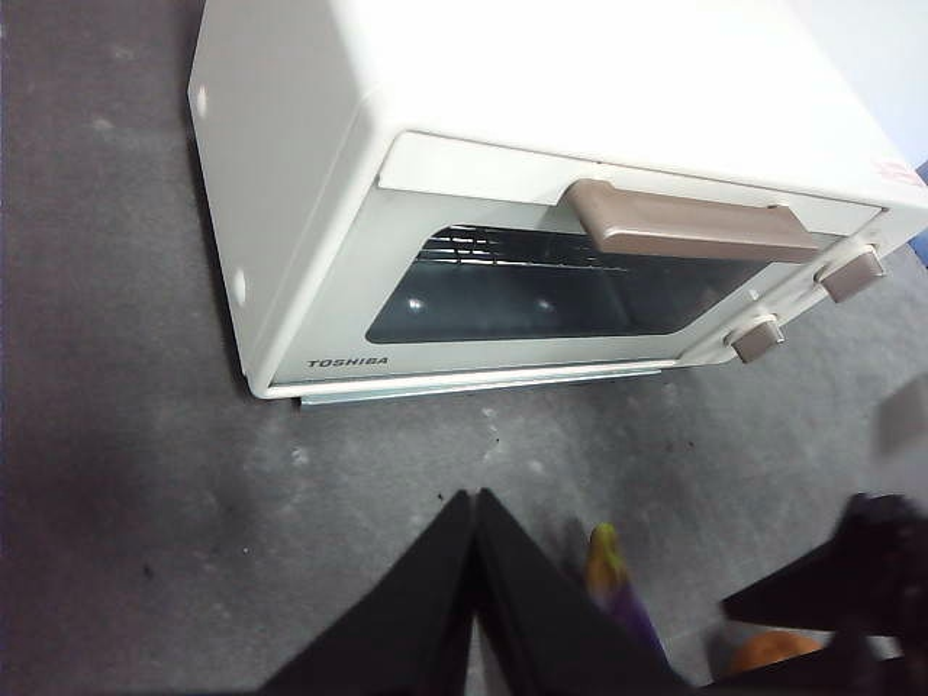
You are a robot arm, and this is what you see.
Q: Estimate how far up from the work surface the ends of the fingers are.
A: Around 211 mm
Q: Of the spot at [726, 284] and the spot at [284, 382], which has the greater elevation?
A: The spot at [726, 284]
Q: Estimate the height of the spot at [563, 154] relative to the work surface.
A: Around 203 mm
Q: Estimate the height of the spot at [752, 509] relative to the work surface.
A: Around 0 mm
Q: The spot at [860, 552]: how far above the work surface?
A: Around 158 mm
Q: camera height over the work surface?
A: Around 314 mm
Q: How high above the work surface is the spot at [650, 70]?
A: Around 211 mm
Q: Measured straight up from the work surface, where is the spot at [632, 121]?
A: Around 210 mm
